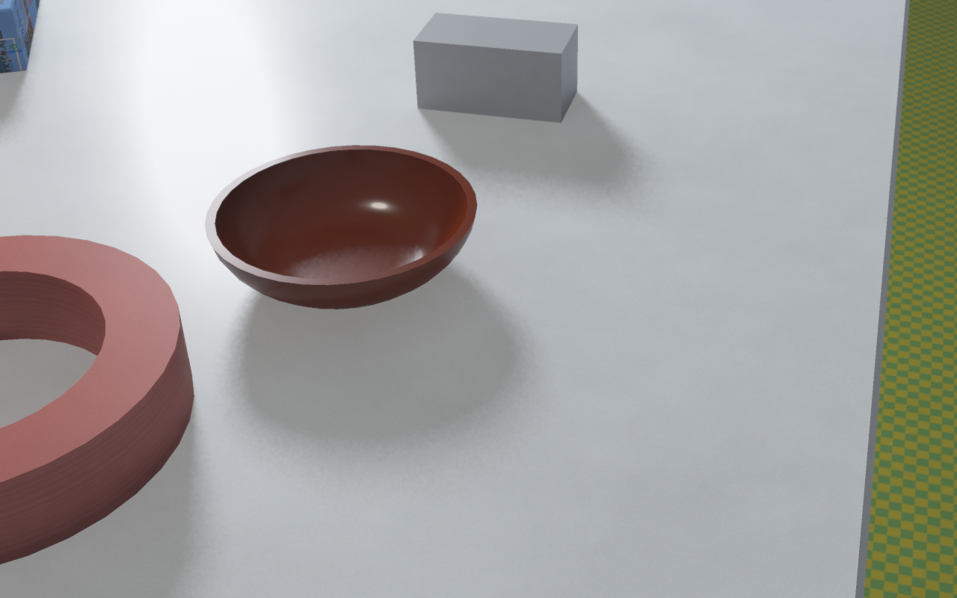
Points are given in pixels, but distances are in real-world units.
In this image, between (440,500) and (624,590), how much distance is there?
52 millimetres

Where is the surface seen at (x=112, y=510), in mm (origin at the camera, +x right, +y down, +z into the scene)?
(-90, 52, 319)

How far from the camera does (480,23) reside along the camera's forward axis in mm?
493

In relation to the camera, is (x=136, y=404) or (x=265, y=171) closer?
(x=136, y=404)

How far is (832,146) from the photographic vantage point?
462 millimetres

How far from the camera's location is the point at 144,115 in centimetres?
50.0

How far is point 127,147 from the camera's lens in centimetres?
47.9

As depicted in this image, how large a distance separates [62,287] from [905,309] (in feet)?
5.631

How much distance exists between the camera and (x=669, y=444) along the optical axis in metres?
0.333

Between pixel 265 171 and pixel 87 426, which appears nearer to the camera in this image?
pixel 87 426

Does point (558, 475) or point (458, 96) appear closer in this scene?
point (558, 475)

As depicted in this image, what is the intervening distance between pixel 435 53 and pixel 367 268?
11.9cm

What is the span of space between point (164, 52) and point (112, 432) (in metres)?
0.279

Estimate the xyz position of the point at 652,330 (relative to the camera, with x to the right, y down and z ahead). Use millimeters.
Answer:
(50, 9, 374)

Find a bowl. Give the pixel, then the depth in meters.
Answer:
(342, 224), 0.421 meters

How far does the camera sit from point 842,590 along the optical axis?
11.44 inches

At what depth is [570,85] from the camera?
49.0 cm

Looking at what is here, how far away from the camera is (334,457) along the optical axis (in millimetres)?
333
